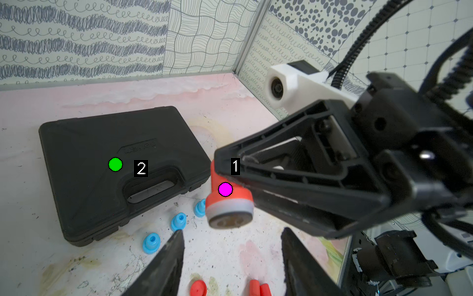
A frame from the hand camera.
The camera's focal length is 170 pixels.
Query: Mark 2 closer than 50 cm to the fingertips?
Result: Yep.
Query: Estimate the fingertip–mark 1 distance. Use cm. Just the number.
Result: 3.0
